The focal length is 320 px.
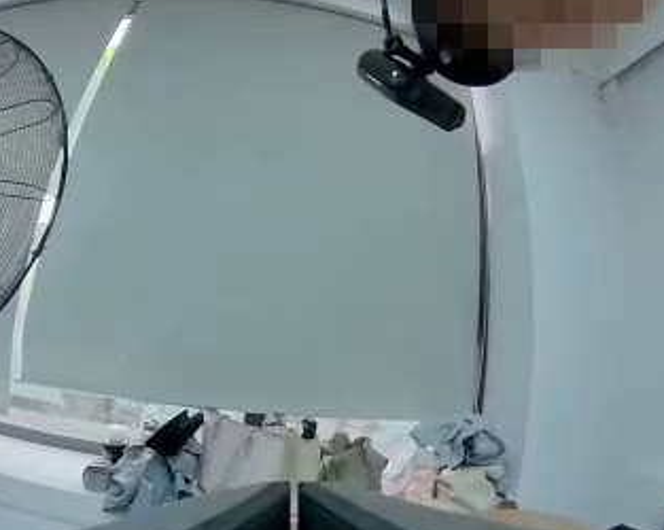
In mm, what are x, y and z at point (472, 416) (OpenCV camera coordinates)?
(517, 524, 1032)

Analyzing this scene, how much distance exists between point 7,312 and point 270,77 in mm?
1409

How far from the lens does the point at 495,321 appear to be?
1303mm

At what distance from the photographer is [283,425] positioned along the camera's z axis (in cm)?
98.6

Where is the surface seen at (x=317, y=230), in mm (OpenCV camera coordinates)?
(-54, -131, 1196)

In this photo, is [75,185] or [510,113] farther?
[510,113]

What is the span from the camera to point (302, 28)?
4.742 ft

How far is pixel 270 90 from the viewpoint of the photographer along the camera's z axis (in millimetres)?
1294

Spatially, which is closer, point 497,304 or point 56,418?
point 56,418

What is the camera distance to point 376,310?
1.20m

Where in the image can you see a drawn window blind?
(245,204)

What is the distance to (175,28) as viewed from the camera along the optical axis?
1253mm

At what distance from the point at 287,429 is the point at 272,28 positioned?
172.9cm

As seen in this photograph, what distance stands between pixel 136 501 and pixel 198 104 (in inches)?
55.03

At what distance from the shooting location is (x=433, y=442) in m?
1.00

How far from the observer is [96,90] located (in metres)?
1.08

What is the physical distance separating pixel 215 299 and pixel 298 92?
956 millimetres

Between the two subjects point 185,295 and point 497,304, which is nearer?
point 185,295
